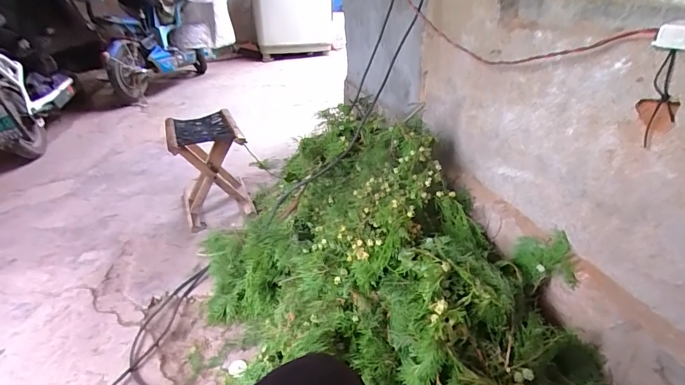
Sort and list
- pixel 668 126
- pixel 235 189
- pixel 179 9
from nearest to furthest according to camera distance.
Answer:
pixel 668 126, pixel 235 189, pixel 179 9

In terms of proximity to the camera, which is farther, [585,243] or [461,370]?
[585,243]

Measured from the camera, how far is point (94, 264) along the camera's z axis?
126.8cm

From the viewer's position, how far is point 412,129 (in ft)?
3.462

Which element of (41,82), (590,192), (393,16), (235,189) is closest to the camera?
(590,192)

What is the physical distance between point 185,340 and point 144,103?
1983 mm

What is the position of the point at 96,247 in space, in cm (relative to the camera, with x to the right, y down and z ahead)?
(-88.9, 19.7, 137.7)

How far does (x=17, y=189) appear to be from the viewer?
1667 millimetres

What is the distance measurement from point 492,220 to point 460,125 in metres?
0.314

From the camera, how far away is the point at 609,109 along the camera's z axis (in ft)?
2.254

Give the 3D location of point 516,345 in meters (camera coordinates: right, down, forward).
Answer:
(0.318, 0.279, 0.696)

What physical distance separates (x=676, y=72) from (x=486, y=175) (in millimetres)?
487

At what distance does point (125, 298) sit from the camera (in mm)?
1108

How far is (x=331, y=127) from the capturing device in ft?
4.138

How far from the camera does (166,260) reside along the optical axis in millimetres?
1283

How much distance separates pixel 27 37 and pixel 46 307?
1698 millimetres

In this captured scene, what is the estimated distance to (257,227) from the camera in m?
1.244

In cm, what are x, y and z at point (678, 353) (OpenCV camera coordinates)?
(54.8, 26.4, 62.4)

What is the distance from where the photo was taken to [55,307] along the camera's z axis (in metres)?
1.072

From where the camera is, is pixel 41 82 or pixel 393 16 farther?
pixel 41 82

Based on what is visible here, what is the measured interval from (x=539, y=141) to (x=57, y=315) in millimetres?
1315

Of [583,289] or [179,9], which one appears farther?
[179,9]

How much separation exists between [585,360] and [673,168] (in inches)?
15.95
